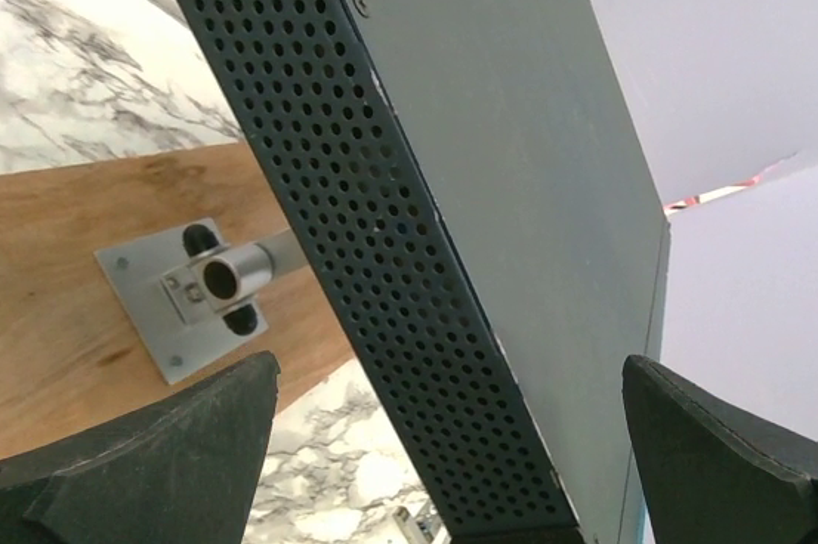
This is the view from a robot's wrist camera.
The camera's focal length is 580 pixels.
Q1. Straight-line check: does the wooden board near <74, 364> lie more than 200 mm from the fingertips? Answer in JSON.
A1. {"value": true}

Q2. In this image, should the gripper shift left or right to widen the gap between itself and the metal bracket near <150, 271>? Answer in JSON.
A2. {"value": "right"}

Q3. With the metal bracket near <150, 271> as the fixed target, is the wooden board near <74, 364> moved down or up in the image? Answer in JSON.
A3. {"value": "up"}

